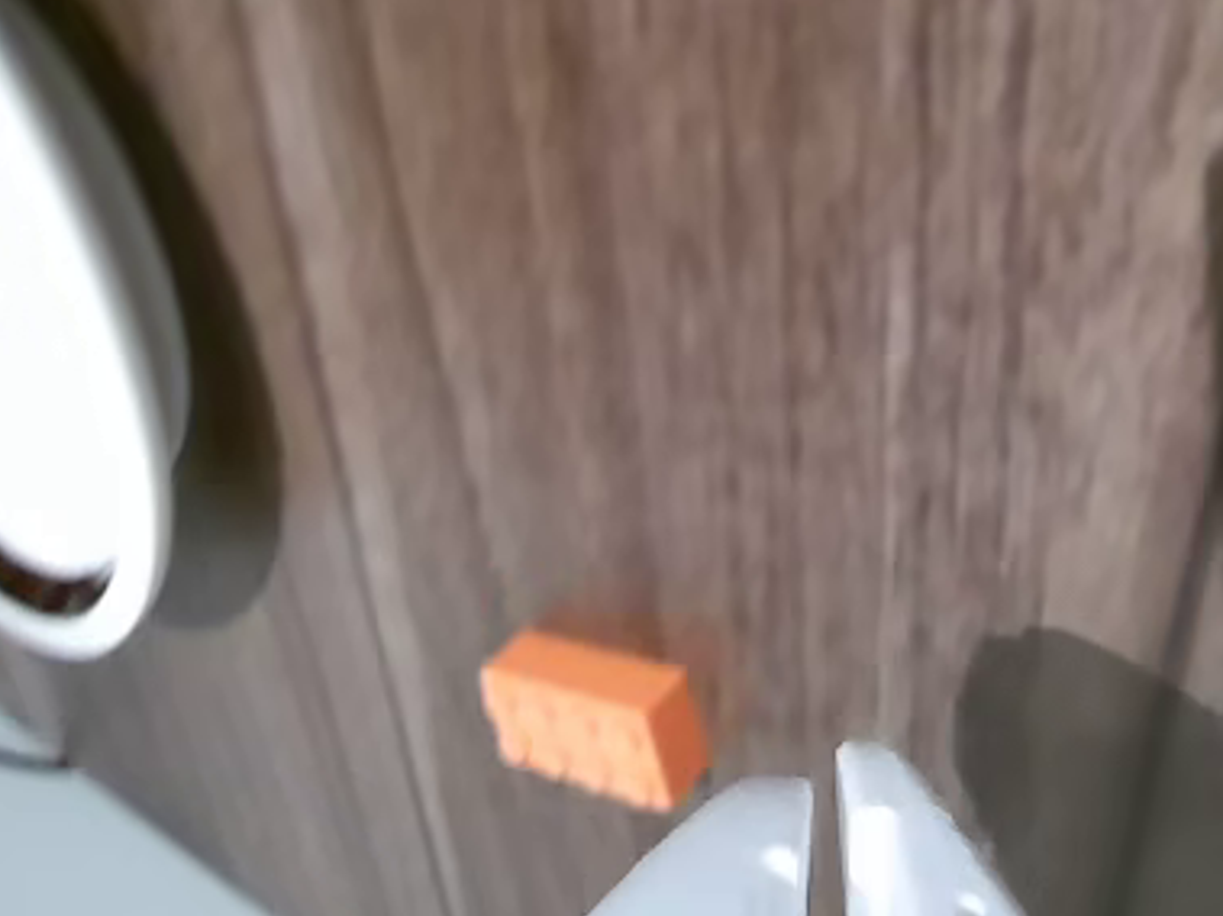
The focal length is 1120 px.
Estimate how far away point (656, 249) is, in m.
0.139
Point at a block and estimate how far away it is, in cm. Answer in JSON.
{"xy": [601, 720], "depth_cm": 17.0}
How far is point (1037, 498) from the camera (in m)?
0.121
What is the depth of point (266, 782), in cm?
30.3
